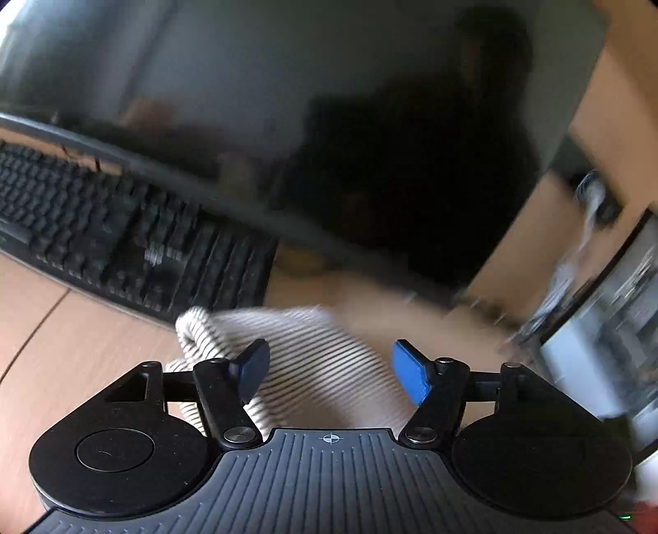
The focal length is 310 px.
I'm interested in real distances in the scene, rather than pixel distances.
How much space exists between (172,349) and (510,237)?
21.01 inches

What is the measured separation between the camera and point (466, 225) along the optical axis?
27.8 centimetres

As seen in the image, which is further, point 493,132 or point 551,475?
point 493,132

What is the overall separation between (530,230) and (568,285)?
6.36 inches

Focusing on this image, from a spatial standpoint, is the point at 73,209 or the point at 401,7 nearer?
the point at 401,7

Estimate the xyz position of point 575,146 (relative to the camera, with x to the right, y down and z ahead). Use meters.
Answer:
(0.411, -0.205, 0.365)

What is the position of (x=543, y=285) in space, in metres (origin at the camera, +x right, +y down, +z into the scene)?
(0.441, 0.037, 0.531)

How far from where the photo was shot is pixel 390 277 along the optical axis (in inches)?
11.84

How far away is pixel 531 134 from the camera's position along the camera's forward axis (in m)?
0.228

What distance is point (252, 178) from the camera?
229 mm

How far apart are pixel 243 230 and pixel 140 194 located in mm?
115

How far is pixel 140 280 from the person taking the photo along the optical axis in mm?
225

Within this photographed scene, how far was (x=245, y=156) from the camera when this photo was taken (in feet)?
0.718

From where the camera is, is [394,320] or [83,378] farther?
[394,320]

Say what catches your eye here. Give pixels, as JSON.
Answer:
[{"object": "striped cloth", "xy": [304, 362]}]

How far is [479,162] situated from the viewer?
0.793 feet

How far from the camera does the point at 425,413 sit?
69 mm

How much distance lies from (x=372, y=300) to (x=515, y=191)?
230 millimetres
